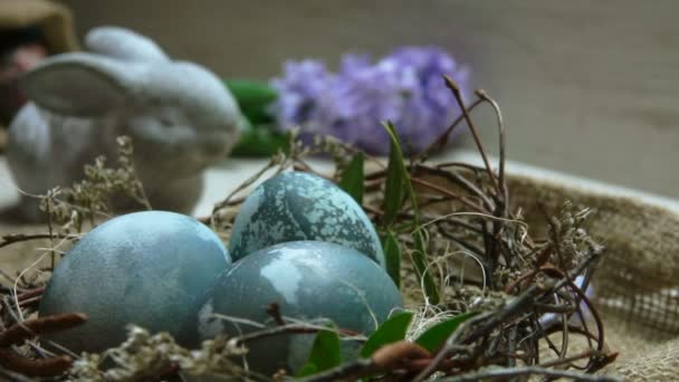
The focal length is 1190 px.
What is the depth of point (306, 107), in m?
0.690
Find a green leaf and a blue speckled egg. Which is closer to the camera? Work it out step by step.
Green leaf: at (393, 179), depth: about 36.2 cm
Blue speckled egg: at (298, 297), depth: about 30.2 cm
Compare the depths: 30.2 < 36.2
Closer to the camera: blue speckled egg
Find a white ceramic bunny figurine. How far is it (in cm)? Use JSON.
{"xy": [117, 107], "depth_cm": 51.0}
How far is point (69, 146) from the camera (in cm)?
52.2
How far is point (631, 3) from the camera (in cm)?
61.8
